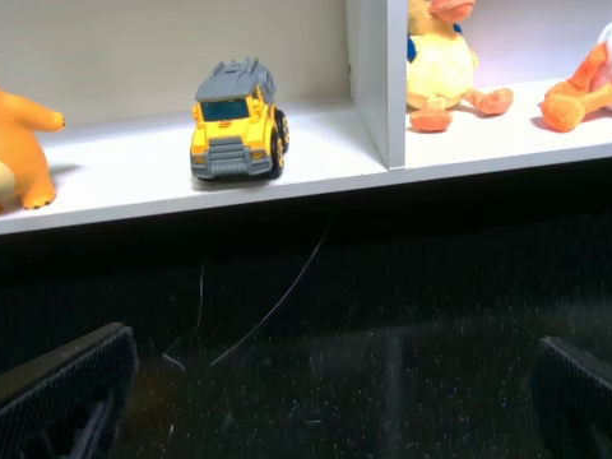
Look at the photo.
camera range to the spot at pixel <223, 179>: 305 millimetres.
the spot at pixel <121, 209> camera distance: 296 millimetres.
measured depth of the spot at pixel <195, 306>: 333 millimetres.
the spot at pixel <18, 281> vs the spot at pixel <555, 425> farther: The spot at pixel <18, 281>.
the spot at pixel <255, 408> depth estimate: 251 millimetres.
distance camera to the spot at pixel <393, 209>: 421 millimetres.
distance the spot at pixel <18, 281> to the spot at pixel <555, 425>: 441 millimetres.
